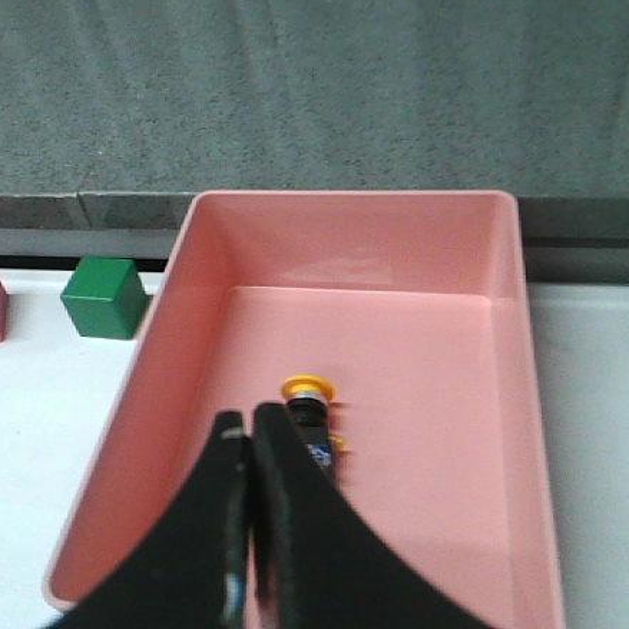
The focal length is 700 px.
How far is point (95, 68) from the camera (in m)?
0.769
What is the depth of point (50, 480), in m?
0.510
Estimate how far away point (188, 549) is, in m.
0.074
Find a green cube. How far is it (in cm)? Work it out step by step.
Location: (105, 300)
Edge pixels: (101, 337), (108, 259)
Span in pixels = sqrt((108 - 101)**2 + (337 - 259)**2) = 78 px
Actual span ~ 6.7 cm
Distance = focal length * actual span / span in pixels = 700 * 6.7 / 78 = 60.1 cm
